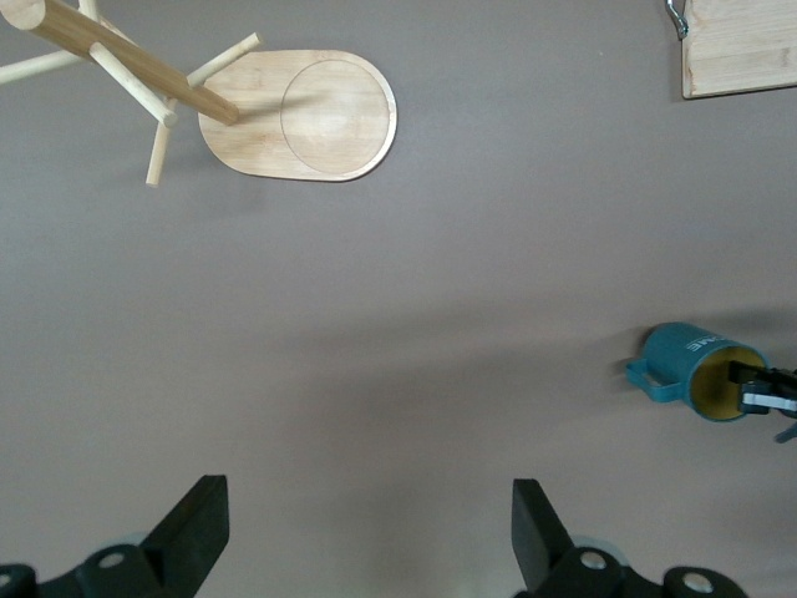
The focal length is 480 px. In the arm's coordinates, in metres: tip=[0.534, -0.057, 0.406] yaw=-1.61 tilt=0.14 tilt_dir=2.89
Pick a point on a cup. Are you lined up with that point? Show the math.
Cup: pixel (685, 361)
Where the gripper would land: (403, 280)
Error right in the picture ≈ 0.276 m
Error up in the picture ≈ -0.065 m
Picture right, in the arm's axes = (cos(yaw), sin(yaw)) = (cos(-1.61), sin(-1.61)) = (-0.039, -0.999)
Picture up, in the arm's axes = (-sin(yaw), cos(yaw)) = (0.999, -0.039)
Move = error right × picture right + error up × picture up = 0.276 × (-0.039, -0.999) + (-0.065) × (0.999, -0.039) = (-0.076, -0.273) m
New position = tip + move = (0.534, -0.057) + (-0.076, -0.273) = (0.458, -0.330) m
Length of the move = √((-0.076)² + (-0.273)²) = 0.283 m
Lined up (within 0.02 m)? 0.283 ≥ 0.02, so no
